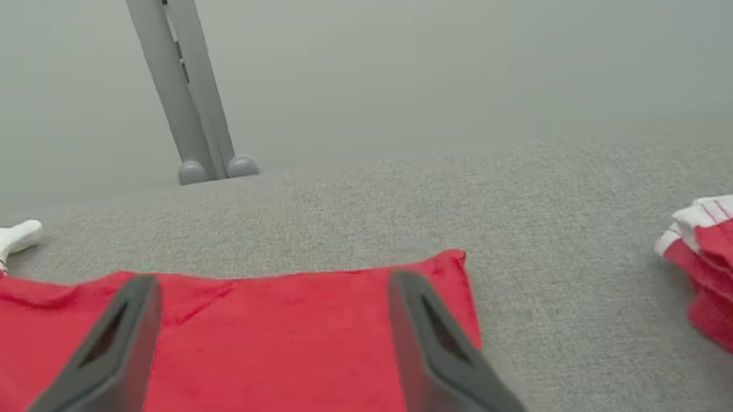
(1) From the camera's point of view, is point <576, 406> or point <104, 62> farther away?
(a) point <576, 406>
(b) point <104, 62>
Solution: (b)
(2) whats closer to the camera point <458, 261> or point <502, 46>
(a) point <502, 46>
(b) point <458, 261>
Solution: (b)
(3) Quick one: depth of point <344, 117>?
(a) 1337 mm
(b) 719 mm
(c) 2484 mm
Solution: (b)
